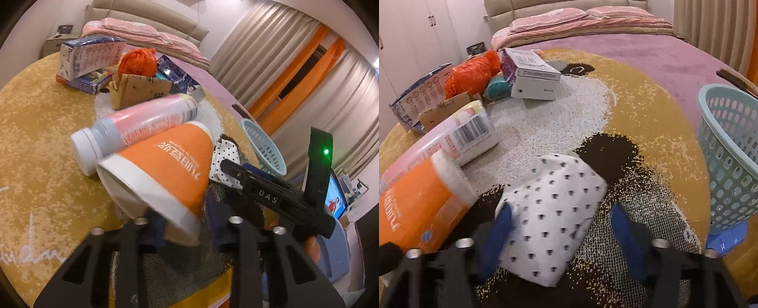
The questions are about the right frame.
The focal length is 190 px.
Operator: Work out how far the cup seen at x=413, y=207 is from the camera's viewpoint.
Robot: About 9.0 centimetres.
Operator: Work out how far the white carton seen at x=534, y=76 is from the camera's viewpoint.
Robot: About 20.2 centimetres.
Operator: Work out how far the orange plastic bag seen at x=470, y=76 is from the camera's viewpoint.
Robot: About 22.2 centimetres.
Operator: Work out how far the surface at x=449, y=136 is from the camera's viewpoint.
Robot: About 14.6 centimetres.
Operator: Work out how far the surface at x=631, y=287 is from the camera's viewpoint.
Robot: About 8.9 centimetres.
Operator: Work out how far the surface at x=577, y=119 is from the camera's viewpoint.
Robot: About 19.6 centimetres.
